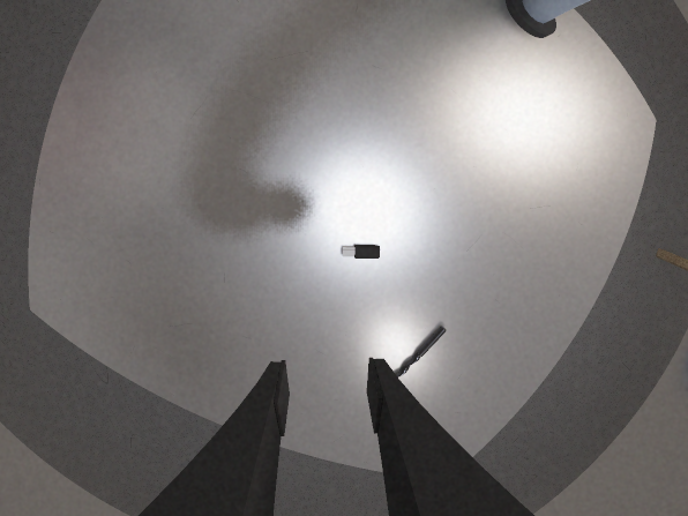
Operator: Determine the axial distance between the fingertips and the plug near x=361, y=251. Report lengths in metres.
Robot: about 0.251 m
Operator: Give the two-axis move, ignoring depth, that centers the gripper on the spot at x=176, y=38. Report lengths in metres.
Robot: left 0.195 m, up 0.276 m
Operator: Tell me if the tool tip is pointed at the plug near x=361, y=251 with no more than 0.03 m of miss.
Robot: nope
Operator: What's the along-axis gap between the gripper tips and the spot at x=323, y=70, in metres?
Robot: about 0.268 m
Operator: Operator question: is the drill bit near x=423, y=350 to the gripper's left in this view?
Robot: nope
